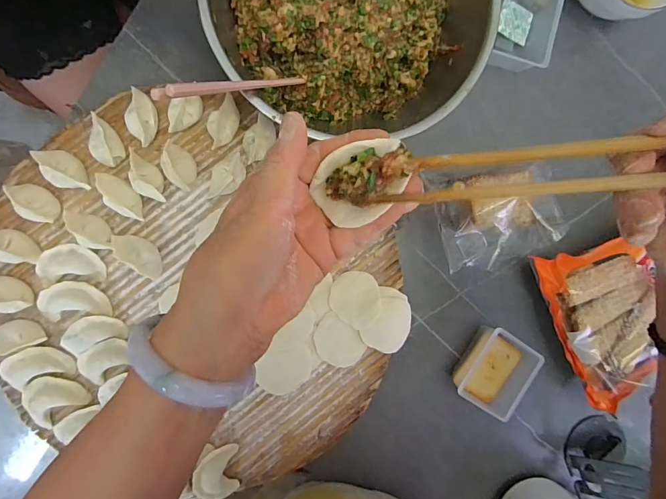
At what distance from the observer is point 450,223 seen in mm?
432

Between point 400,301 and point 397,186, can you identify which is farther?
point 400,301

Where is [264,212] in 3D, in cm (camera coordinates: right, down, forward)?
(-3.3, -1.8, 18.8)

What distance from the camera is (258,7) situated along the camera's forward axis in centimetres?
37.0

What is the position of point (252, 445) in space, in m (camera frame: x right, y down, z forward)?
(-0.091, 0.219, 0.451)

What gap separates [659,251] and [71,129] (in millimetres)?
495

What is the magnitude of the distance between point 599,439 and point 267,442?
44.0 cm

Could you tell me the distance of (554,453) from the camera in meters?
0.528

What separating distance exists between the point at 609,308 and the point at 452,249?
207 mm

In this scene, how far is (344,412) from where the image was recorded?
461 millimetres

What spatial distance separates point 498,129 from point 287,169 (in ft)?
1.181

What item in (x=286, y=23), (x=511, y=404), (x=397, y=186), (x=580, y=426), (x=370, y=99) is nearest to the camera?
(x=397, y=186)

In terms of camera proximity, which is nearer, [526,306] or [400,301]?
[400,301]

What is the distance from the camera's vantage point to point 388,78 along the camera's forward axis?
40.5 cm

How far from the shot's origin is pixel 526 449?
529 millimetres

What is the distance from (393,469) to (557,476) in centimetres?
22.1

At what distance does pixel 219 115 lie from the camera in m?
0.383

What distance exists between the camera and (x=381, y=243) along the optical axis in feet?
1.467

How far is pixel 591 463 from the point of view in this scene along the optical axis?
0.504m

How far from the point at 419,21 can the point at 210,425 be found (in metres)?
0.398

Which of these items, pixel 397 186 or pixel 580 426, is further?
pixel 580 426

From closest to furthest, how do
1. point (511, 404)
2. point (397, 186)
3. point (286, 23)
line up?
point (397, 186) → point (286, 23) → point (511, 404)

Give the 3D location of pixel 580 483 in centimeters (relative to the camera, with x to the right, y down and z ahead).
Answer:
(31.3, 29.6, 51.5)
